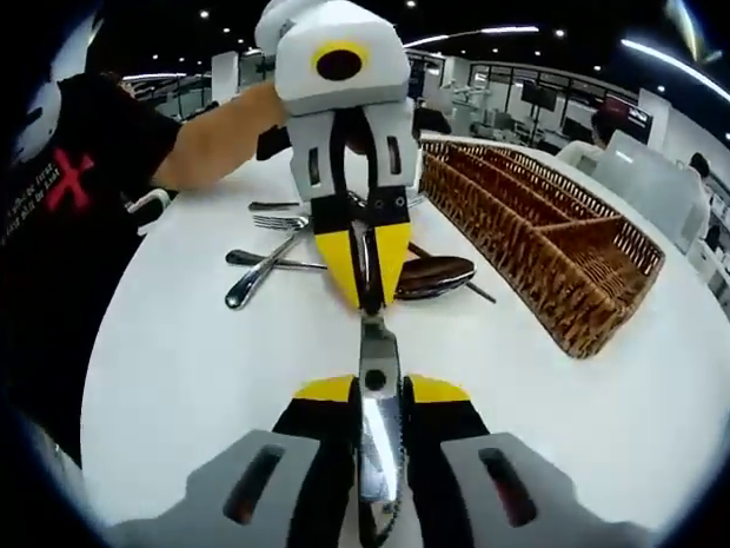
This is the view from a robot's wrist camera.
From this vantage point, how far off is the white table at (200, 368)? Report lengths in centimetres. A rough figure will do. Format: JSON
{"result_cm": 12}

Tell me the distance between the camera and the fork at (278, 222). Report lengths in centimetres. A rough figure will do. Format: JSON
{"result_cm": 24}

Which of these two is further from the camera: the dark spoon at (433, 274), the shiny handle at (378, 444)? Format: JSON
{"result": "dark spoon"}

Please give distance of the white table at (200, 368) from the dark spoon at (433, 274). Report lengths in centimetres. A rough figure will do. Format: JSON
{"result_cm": 16}

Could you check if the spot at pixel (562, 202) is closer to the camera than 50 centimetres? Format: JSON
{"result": true}

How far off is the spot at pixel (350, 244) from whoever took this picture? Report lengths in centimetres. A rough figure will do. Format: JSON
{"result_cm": 14}

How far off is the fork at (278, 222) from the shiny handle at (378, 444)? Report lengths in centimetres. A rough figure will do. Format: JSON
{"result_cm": 22}

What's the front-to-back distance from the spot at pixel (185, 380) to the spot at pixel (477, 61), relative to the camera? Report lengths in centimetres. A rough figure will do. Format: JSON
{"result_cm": 357}

